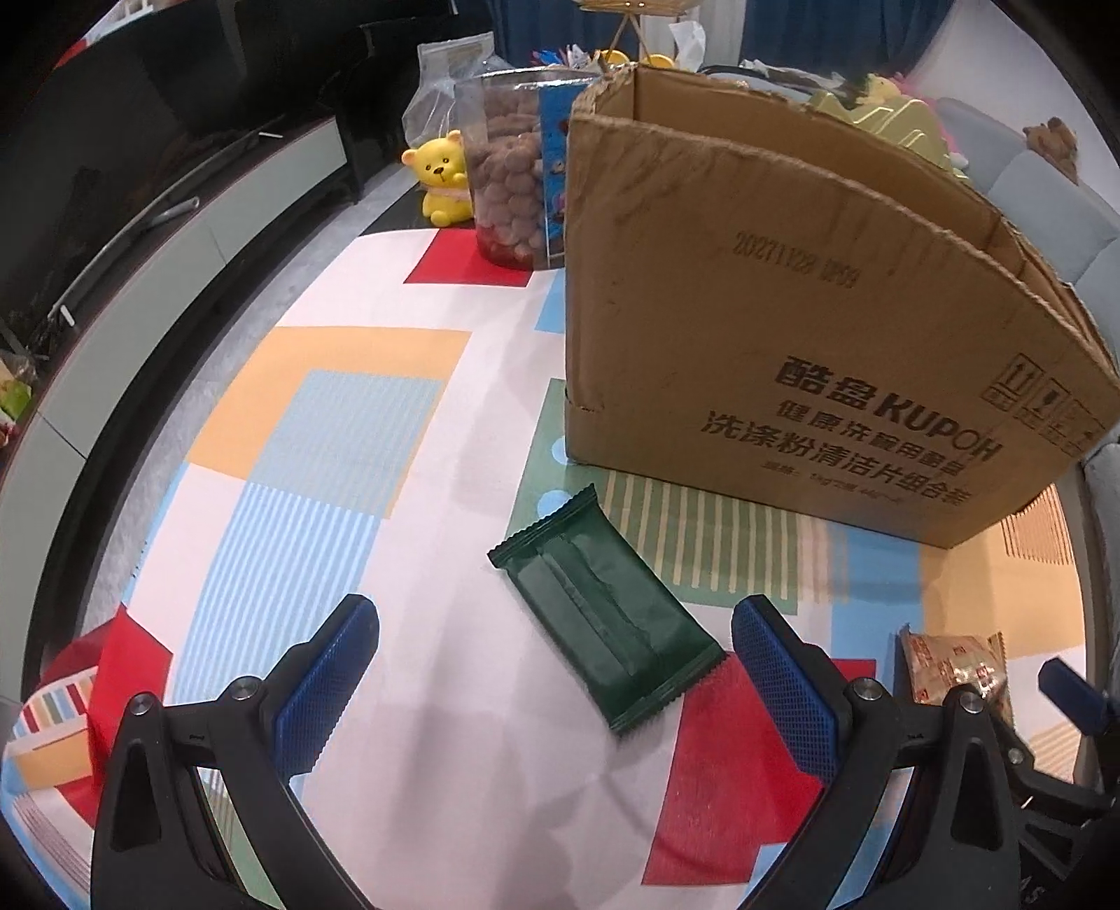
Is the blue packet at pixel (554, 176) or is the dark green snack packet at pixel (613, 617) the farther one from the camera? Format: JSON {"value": "blue packet"}
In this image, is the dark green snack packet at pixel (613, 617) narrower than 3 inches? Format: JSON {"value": true}
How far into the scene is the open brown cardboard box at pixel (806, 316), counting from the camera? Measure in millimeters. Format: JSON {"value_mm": 94}
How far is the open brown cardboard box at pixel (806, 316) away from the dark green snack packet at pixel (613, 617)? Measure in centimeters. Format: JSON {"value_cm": 12.4}
